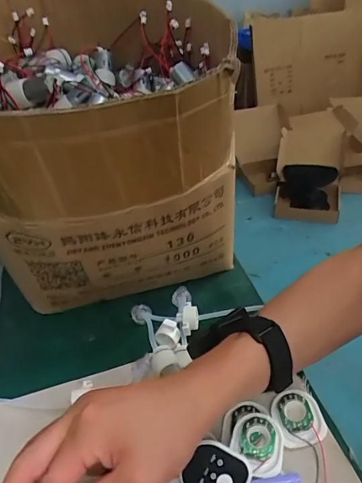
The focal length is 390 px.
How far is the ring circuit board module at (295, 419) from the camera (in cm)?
38.6
